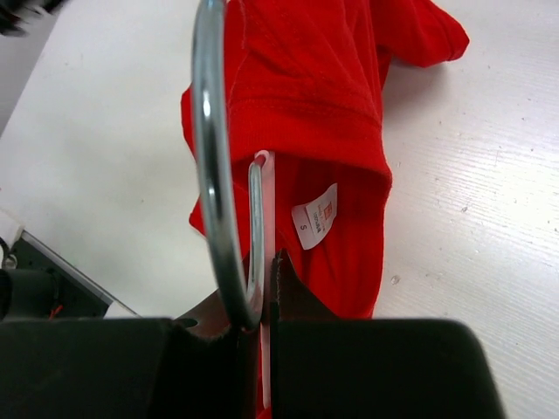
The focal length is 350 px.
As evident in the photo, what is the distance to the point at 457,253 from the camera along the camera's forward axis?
0.949 ft

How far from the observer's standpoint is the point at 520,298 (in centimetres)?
26.7

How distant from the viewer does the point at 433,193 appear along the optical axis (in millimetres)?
305

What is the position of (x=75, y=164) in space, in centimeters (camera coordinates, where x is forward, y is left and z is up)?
(48.0, 28.9, 6.7)

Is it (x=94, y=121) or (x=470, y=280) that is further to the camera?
(x=94, y=121)

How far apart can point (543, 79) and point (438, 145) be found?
3.87 inches

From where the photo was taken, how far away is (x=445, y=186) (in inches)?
11.90

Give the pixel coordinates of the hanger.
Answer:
(266, 201)

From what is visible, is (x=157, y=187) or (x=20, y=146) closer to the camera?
(x=157, y=187)

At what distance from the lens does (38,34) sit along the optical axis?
579 millimetres

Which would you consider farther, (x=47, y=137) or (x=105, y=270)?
(x=47, y=137)

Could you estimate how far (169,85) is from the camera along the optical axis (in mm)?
444

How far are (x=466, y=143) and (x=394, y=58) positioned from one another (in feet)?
0.37

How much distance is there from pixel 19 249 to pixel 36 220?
0.05 metres

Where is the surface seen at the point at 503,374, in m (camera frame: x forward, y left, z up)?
(0.262, -0.171, -0.125)

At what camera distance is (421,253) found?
29.9 centimetres

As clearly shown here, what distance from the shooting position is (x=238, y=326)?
7.5cm

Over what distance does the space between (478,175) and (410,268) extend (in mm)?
99
